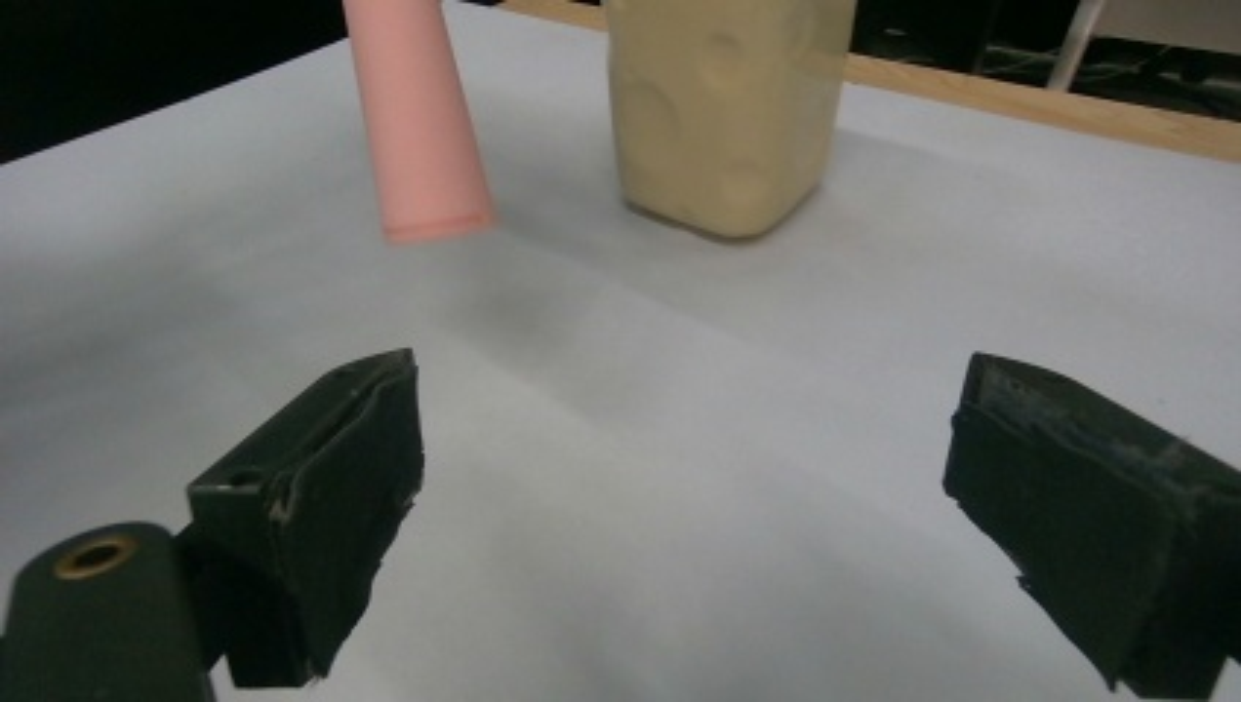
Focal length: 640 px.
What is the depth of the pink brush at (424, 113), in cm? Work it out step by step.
Actual size ≈ 2.4 cm
Edge pixels: (368, 124), (466, 105)
Apparent size = √((466 − 368)² + (124 − 105)²) = 100 px
Distance from the camera = focal length × actual size / apparent size = 640 × 2.4 / 100 = 15.4 cm
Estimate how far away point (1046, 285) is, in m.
0.249
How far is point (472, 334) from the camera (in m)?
0.255
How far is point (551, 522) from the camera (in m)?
0.192
